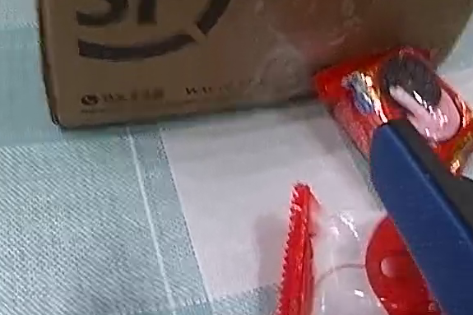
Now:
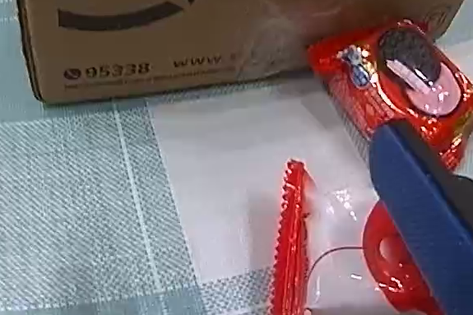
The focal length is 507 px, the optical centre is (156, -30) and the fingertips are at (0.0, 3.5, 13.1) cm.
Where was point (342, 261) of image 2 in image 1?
[346, 278]
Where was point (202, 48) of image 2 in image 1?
[214, 76]
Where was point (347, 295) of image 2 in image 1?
[350, 310]
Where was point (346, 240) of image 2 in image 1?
[350, 259]
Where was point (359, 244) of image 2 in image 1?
[362, 262]
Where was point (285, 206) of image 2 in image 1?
[292, 227]
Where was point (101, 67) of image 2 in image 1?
[117, 93]
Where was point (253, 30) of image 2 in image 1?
[263, 59]
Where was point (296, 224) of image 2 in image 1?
[302, 243]
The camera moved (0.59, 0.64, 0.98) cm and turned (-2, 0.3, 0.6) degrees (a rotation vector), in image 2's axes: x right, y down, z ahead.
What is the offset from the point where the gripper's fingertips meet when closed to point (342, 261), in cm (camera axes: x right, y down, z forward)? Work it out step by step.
Match in image 1: (346, 278)
Lens distortion: too large to triangulate
Estimated depth ≈ 15.0 cm
Right of the camera ≈ 6.6 cm
Down from the camera ≈ 10.4 cm
Offset = (right, down, depth) − fingertips = (6.6, 10.4, 15.0) − (0.0, 3.5, 13.1) = (6.6, 6.9, 1.9) cm
Between the fingers? no
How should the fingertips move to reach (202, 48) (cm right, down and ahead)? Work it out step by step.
Match in image 1: (214, 76)
Lens distortion: too large to triangulate
Estimated depth ≈ 22.4 cm
Right of the camera = (x − centre x) × depth / focal length = (202 − 156) × 22.4 / 507 = 2.0 cm
Down from the camera = (y − centre y) × depth / focal length = (48 − (-30)) × 22.4 / 507 = 3.4 cm
Offset = (right, down, depth) − fingertips = (2.0, 3.4, 22.4) − (0.0, 3.5, 13.1) = (2.0, -0.1, 9.3) cm
Between the fingers? no
